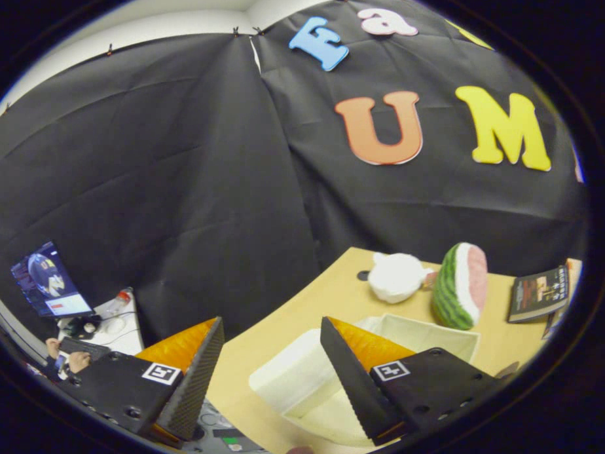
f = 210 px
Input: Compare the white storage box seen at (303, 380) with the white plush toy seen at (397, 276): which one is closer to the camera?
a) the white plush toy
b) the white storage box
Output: b) the white storage box
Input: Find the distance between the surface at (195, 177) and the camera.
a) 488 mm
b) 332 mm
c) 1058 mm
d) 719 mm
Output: d) 719 mm
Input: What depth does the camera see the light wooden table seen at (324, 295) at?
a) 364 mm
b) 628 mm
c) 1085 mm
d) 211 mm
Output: b) 628 mm
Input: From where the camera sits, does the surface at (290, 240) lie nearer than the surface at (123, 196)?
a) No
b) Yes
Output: a) No
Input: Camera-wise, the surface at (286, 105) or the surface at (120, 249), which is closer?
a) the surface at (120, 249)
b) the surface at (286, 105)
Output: a) the surface at (120, 249)
